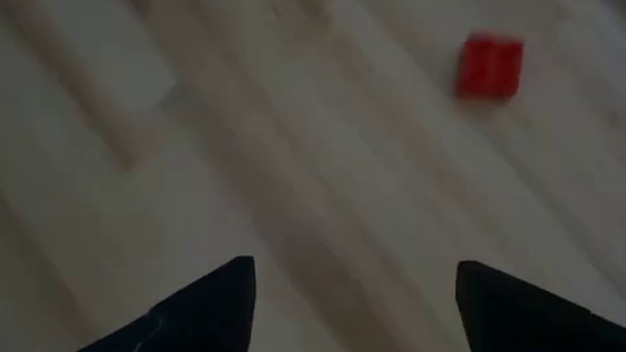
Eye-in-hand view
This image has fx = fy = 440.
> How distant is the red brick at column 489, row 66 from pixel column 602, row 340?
Roughly 21.5 centimetres
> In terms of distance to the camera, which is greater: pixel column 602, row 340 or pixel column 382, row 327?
Pixel column 382, row 327
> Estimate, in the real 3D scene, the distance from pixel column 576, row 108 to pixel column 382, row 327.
Roughly 17.6 centimetres
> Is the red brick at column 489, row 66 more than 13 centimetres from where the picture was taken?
Yes
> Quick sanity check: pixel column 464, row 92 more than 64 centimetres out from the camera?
No
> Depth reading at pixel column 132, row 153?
Roughly 27.2 centimetres
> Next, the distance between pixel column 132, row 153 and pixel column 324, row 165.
Roughly 12.0 centimetres
